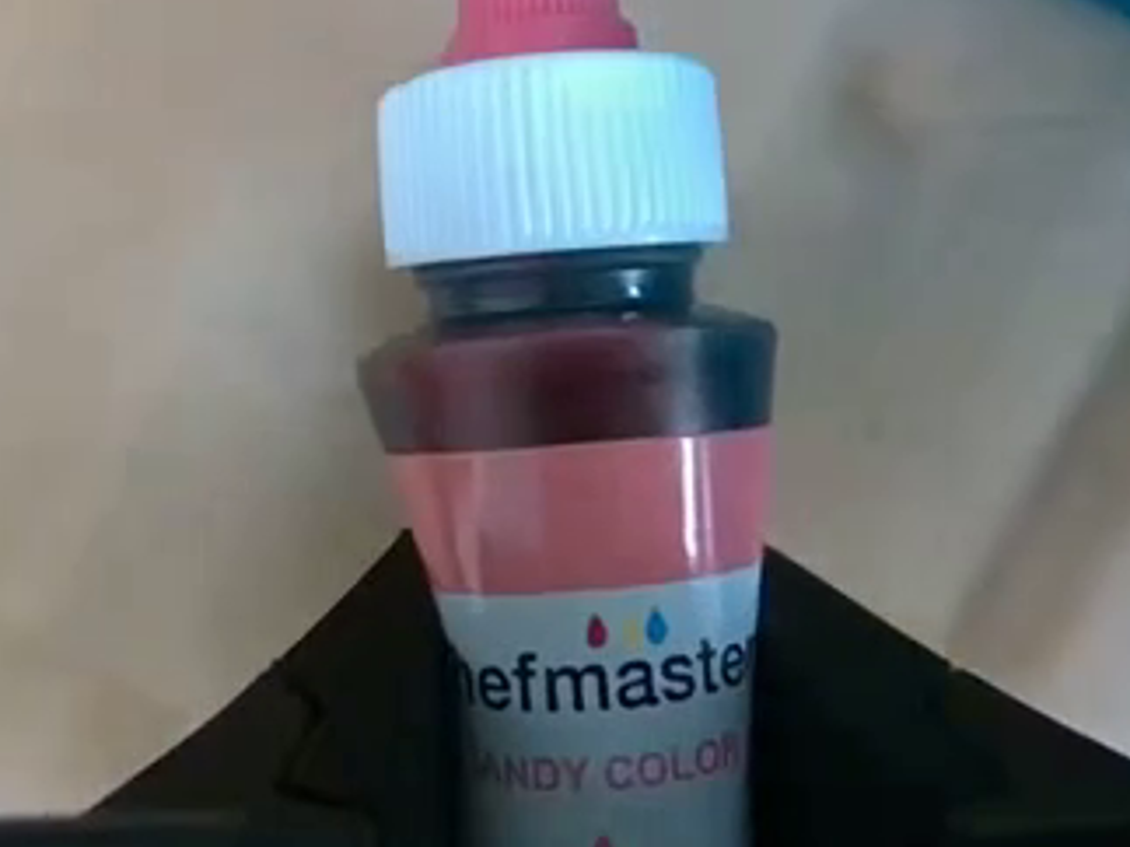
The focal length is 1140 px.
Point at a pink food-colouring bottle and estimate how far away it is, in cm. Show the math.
Pixel: (571, 400)
Opposite edges: (368, 399), (767, 405)
Size in the image = √((767 − 368)² + (405 − 399)²) = 399 px
Actual size ≈ 2.9 cm
Depth = focal length × actual size ÷ size in the image = 1140 × 2.9 ÷ 399 = 8.3 cm
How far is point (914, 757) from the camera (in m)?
0.06
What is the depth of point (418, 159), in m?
0.08
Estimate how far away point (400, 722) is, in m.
0.07
